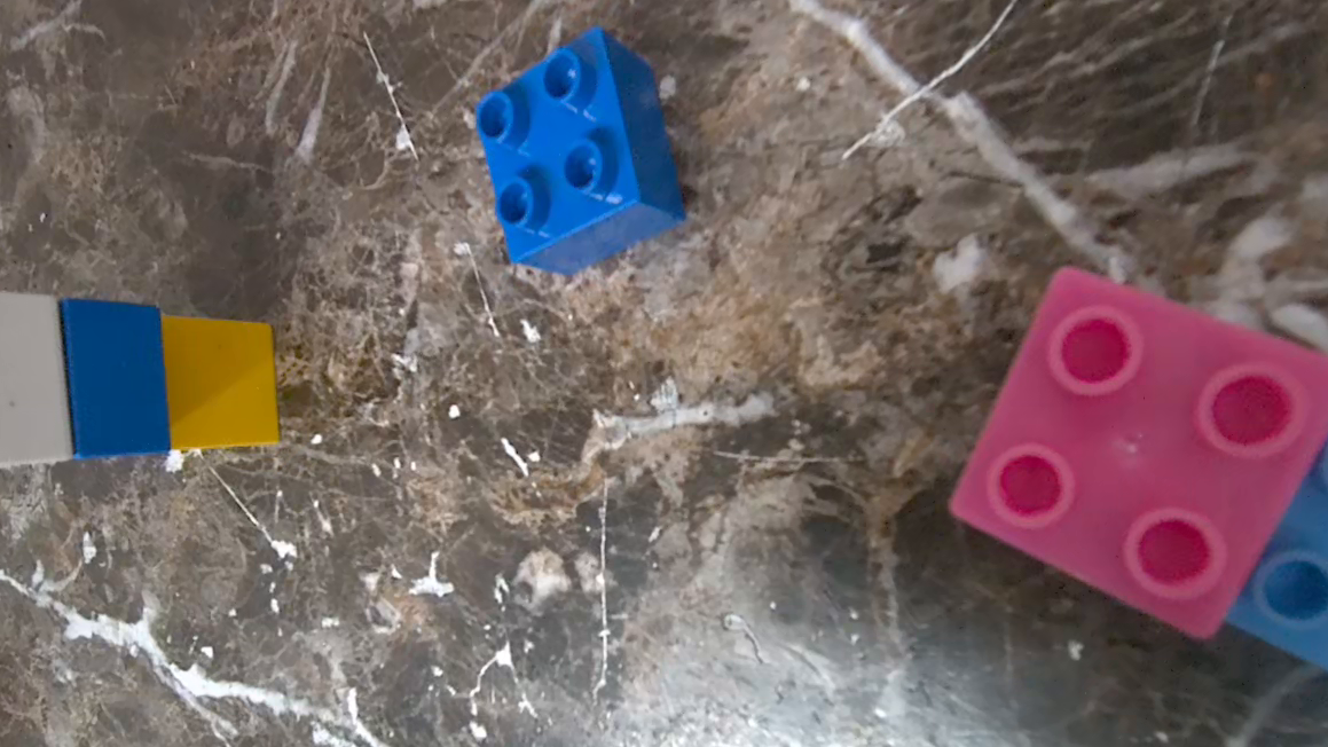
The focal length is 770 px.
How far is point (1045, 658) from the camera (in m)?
0.132
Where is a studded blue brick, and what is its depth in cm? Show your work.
Location: (575, 140)
Endpoints: (490, 173), (664, 131)
Apparent size = √((664 - 490)² + (173 - 131)²) = 179 px
Physical size ≈ 3.5 cm
Depth = focal length · physical size / apparent size = 770 · 3.5 / 179 = 15.1 cm
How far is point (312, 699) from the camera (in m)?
0.223
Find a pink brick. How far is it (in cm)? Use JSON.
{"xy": [1163, 417], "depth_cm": 8.8}
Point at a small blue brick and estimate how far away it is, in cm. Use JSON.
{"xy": [109, 336], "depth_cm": 17.0}
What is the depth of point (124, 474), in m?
0.259
